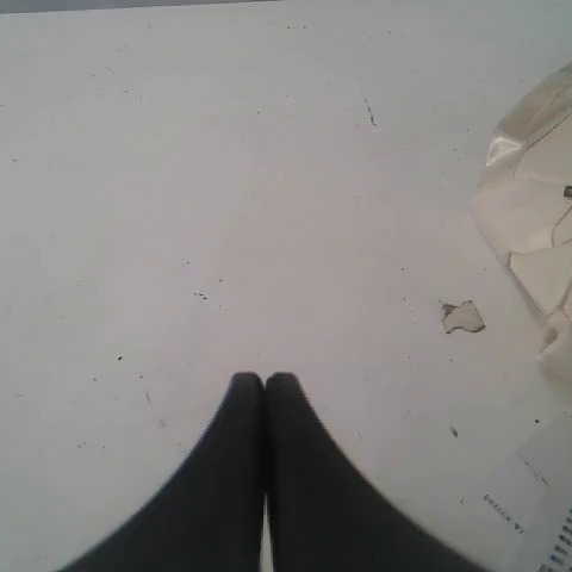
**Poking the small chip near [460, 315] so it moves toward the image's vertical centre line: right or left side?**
Right

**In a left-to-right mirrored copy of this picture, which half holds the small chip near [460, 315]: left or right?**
Left

